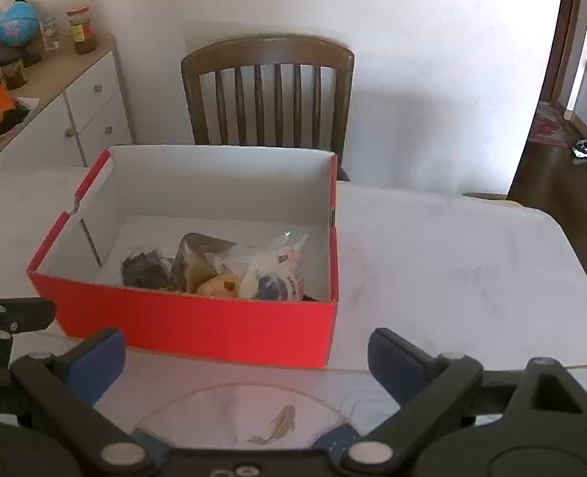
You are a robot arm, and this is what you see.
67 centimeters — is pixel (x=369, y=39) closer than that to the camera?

no

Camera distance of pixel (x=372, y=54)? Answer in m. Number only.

1.06

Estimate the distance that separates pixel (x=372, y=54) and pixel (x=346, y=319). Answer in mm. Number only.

873

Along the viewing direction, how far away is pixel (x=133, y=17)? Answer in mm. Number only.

1001

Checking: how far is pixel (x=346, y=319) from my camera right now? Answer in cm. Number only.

43

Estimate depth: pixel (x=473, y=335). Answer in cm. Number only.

41

